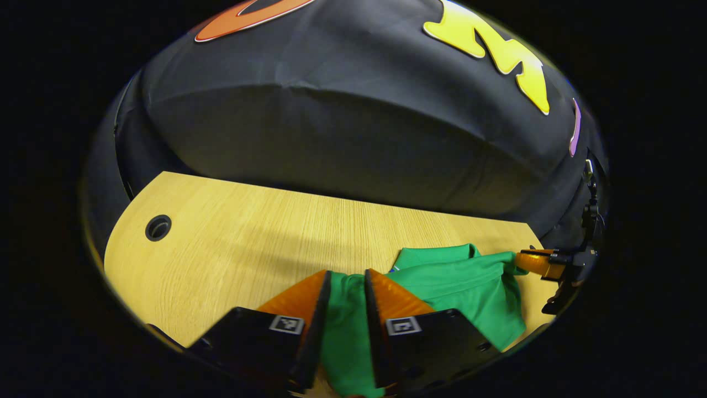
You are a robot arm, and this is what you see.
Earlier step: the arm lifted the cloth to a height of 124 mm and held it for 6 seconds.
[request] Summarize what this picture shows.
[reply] A fisheye view from a gripper shows green fabric being held over a light wooden tabletop, with another gripper at the right and a black cloth bearing colorful letters behind.
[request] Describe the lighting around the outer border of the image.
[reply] Very dark, almost black
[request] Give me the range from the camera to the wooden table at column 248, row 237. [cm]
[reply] ~17.8cm
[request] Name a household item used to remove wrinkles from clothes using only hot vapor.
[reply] A garment steamer
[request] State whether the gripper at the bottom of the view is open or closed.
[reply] It is mostly closed, with its fingers pinching the green fabric.
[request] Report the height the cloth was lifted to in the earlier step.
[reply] The cloth was lifted to 124 mm.
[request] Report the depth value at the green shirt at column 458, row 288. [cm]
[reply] ~17.3cm
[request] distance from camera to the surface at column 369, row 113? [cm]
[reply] ~19.0cm
